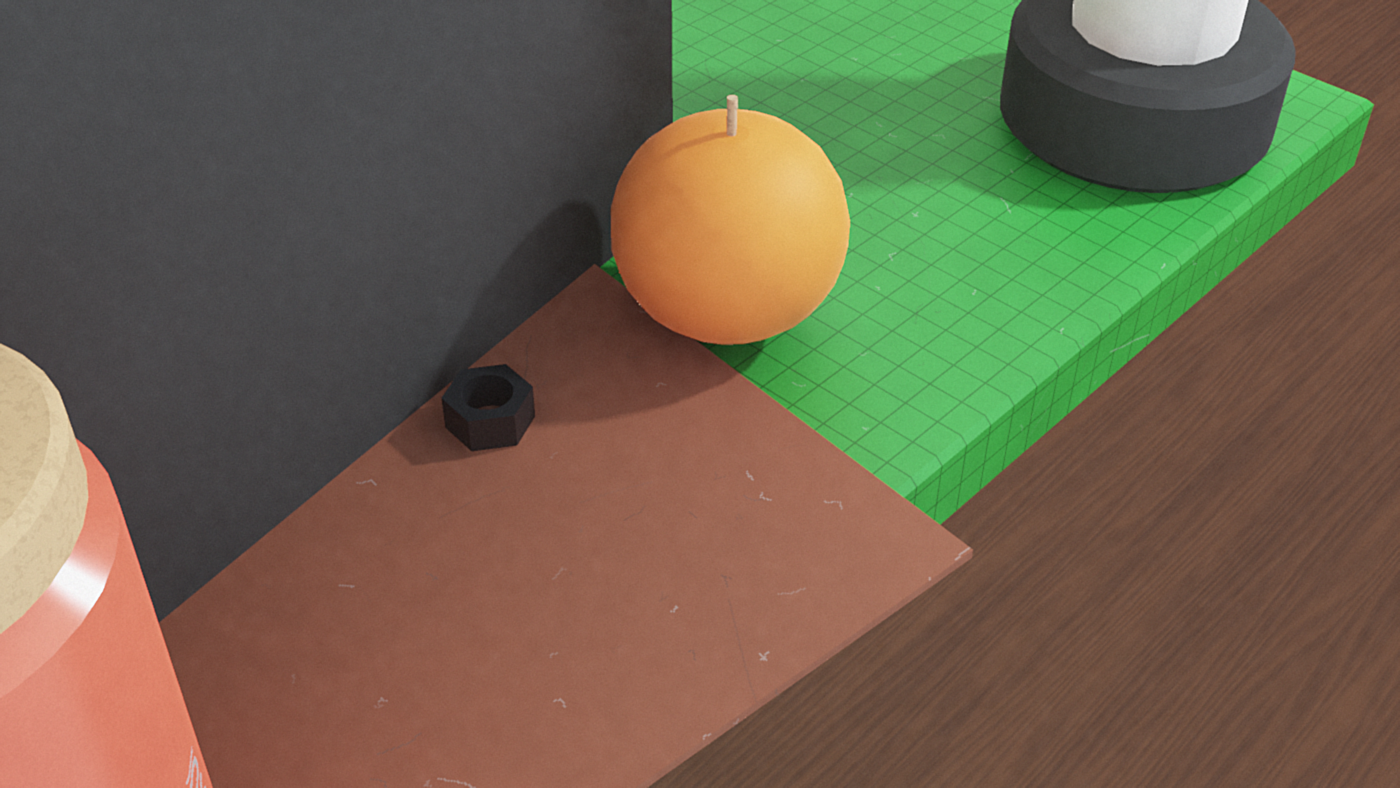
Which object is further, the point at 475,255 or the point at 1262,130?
the point at 1262,130

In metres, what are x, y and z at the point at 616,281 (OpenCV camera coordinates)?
(-0.023, -0.031, 0.446)

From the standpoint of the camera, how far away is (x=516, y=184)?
1.329ft

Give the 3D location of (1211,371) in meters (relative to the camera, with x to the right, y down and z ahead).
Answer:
(0.527, -0.023, 1.686)

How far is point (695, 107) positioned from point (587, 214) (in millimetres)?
94

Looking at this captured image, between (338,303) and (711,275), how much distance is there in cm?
8.8

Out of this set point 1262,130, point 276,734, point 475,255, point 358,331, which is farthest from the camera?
point 1262,130

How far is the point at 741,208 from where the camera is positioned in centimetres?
38.8

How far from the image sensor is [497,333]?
1.392 feet

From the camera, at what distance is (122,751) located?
245mm

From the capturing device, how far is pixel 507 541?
1.227 feet

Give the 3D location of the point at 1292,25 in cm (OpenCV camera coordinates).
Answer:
(80.5, -50.1, 222.2)

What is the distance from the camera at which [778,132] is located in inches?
15.84

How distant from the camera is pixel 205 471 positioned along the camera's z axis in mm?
349

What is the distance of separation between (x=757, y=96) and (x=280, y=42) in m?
0.229

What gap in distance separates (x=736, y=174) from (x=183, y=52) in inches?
5.43

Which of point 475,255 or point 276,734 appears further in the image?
point 475,255

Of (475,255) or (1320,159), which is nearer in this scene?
(475,255)

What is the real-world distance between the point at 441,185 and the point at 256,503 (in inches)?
3.31

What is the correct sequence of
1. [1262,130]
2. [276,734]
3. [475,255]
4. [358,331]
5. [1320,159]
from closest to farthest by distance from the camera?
[276,734]
[358,331]
[475,255]
[1262,130]
[1320,159]

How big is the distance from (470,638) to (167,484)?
0.071 meters

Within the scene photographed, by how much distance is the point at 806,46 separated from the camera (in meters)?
0.546

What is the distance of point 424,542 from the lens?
0.374 metres
